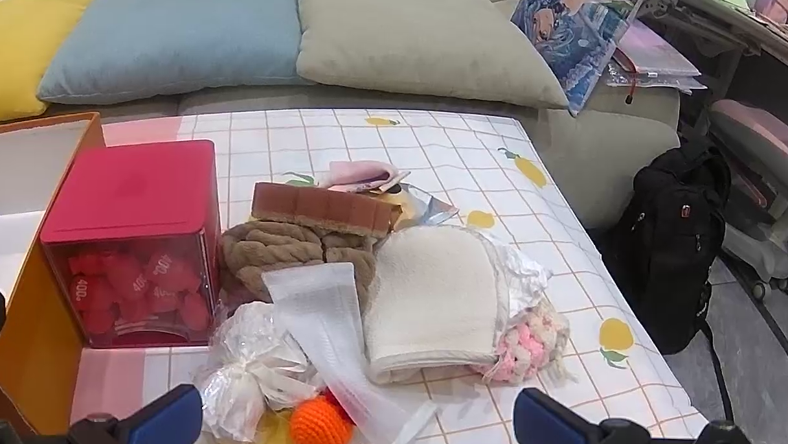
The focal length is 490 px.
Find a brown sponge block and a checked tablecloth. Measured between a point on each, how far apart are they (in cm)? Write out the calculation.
Brown sponge block: at (322, 212), depth: about 40.0 cm
Checked tablecloth: at (432, 144), depth: about 63.2 cm
Gap across the image: about 17.8 cm
Depth gap = 63.2 - 40.0 = 23.2 cm
Distance = sqrt(gap across the image^2 + depth gap^2) = sqrt(17.8^2 + 23.2^2) = 29.2 cm
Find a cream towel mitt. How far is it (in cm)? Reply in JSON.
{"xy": [439, 299], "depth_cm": 37.2}
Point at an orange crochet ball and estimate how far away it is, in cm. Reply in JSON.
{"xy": [319, 426], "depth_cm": 29.8}
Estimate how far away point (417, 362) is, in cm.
33.6
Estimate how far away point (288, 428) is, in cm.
32.9
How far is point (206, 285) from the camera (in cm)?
33.8
